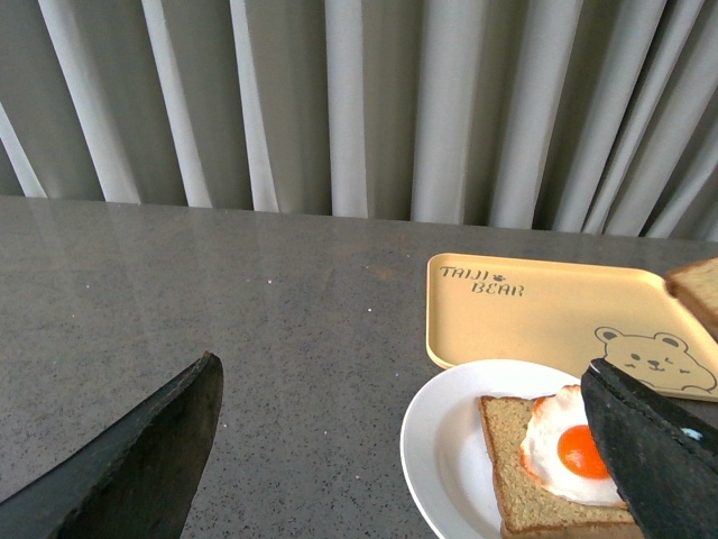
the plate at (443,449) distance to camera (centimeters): 35.1
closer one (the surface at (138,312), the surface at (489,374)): surface at (489,374)
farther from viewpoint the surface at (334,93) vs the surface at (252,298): surface at (334,93)
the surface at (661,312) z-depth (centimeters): 52.5
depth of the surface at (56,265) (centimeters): 60.7
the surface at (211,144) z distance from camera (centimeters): 69.4
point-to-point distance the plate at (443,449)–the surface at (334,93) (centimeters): 48.9
